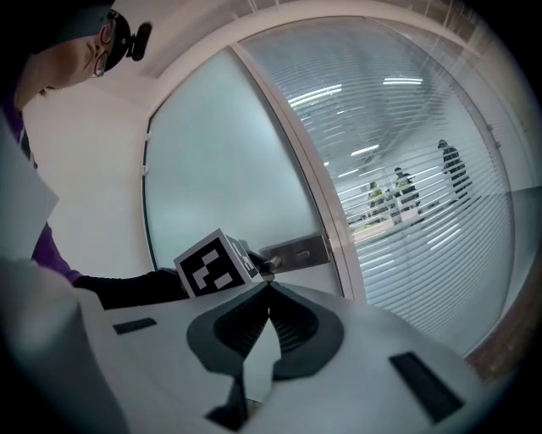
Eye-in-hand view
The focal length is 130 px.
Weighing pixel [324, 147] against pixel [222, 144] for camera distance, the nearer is pixel [324, 147].
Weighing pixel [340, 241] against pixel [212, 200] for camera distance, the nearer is pixel [340, 241].
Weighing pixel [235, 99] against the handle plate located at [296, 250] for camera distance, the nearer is the handle plate located at [296, 250].
